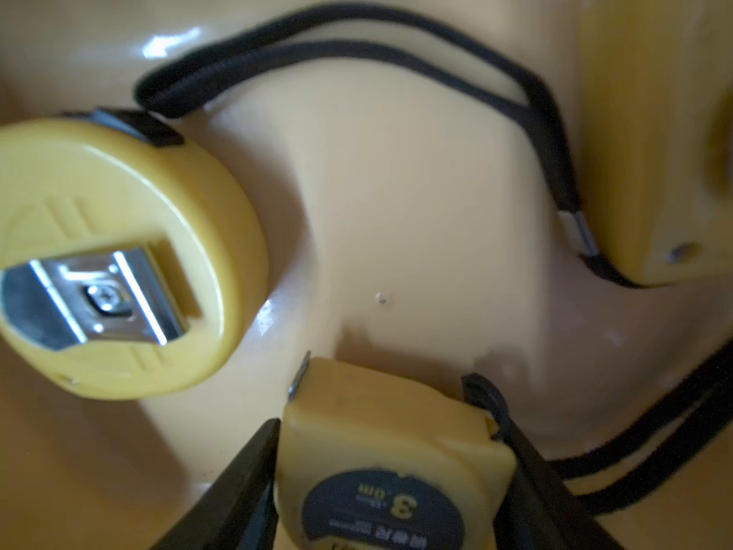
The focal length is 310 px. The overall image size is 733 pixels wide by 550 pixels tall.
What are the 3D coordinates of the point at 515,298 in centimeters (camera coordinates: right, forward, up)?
(4.2, 8.5, -0.6)

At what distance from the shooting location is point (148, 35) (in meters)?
0.07

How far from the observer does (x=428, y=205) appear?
0.248 feet

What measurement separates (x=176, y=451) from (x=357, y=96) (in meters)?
0.13

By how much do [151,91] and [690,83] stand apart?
0.10 m

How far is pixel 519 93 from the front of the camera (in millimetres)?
65

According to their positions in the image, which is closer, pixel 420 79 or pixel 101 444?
pixel 420 79

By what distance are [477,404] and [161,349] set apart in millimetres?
81

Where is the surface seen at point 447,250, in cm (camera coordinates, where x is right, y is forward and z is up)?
(2.2, 8.0, 0.6)

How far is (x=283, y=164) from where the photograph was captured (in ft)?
0.24

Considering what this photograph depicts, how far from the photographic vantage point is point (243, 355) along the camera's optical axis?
98mm

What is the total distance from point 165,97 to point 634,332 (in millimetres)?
136

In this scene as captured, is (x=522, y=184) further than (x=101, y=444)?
No

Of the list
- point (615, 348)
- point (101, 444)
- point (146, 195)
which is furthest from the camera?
point (101, 444)

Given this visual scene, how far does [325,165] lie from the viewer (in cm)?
7.3

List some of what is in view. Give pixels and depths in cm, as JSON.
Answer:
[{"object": "yellow tape measure", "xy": [396, 475], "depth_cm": 6.9}]

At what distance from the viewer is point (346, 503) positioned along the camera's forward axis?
0.07 m

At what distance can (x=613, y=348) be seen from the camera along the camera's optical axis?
0.298 ft
